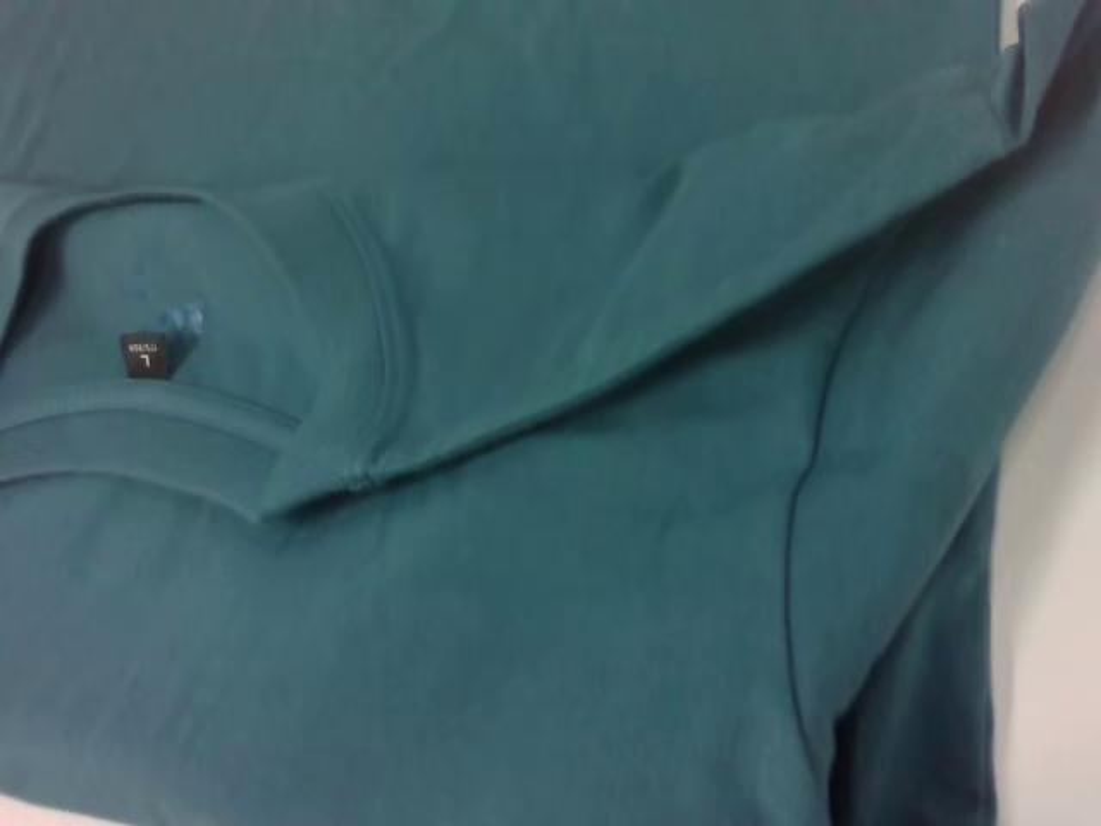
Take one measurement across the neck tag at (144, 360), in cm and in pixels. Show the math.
True size: about 1.4 cm
Edge pixels: (142, 333), (146, 378)
Size in the image = sqrt((146 - 142)^2 + (378 - 333)^2) = 45 px
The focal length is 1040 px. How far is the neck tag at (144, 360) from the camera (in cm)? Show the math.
Depth = focal length * true size / size in the image = 1040 * 1.4 / 45 = 32.4 cm
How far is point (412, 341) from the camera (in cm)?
29.3
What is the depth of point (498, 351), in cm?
28.5
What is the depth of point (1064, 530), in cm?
20.7
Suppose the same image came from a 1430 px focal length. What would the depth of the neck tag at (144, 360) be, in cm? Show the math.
Depth = focal length * true size / size in the image = 1430 * 1.4 / 45 = 44.5 cm
